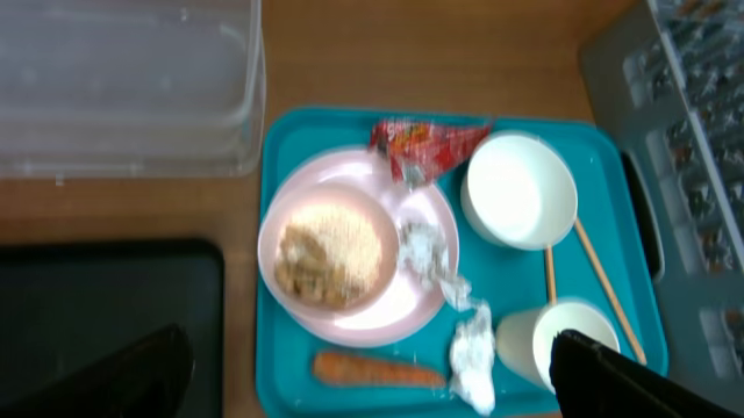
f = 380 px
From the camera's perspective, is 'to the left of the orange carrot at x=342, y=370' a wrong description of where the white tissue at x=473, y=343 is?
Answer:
yes
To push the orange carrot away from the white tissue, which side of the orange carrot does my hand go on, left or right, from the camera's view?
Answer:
right
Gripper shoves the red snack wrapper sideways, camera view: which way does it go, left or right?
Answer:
right
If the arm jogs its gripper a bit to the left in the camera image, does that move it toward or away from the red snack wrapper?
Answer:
away from
